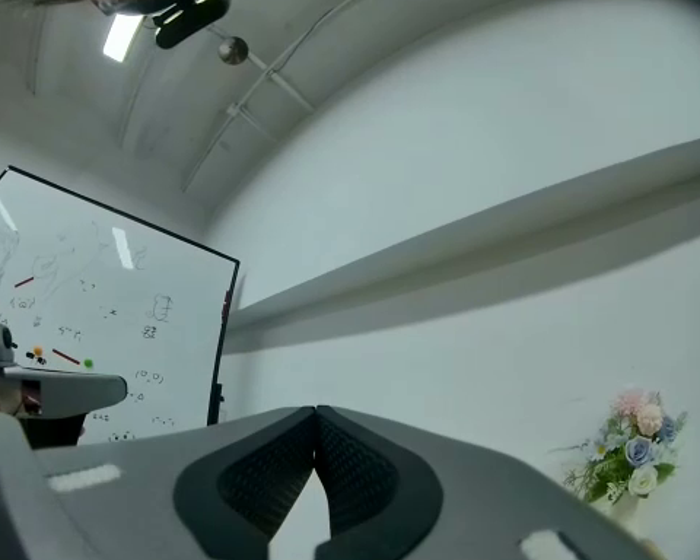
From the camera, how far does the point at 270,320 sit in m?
0.97

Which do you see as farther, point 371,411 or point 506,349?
point 371,411

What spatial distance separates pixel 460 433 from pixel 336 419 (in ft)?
1.62

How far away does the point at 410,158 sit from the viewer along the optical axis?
61.4 cm

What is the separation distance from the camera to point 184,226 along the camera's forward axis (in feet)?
6.30

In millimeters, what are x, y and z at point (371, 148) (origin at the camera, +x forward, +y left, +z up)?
(760, -87, 488)

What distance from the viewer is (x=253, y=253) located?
1009mm

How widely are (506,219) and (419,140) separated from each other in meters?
0.37

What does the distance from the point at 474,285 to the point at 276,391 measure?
0.78 meters

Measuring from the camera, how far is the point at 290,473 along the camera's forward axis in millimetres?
75

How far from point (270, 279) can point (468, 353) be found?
27.39 inches

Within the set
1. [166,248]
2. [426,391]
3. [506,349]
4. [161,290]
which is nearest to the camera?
[506,349]

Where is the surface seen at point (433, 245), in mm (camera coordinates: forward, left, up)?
(532, -207, 85)

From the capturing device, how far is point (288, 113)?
1.46m

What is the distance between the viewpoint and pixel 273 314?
3.041ft

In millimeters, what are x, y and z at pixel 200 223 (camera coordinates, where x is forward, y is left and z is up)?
(2082, 1642, 659)

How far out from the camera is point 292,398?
2.322 feet

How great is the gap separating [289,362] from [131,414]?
588 millimetres

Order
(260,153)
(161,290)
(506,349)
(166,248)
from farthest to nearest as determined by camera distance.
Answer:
(260,153) → (166,248) → (161,290) → (506,349)

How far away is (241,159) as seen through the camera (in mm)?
1796

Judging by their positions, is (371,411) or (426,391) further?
(371,411)

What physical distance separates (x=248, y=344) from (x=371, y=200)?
2.905ft

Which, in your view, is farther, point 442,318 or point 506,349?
point 442,318
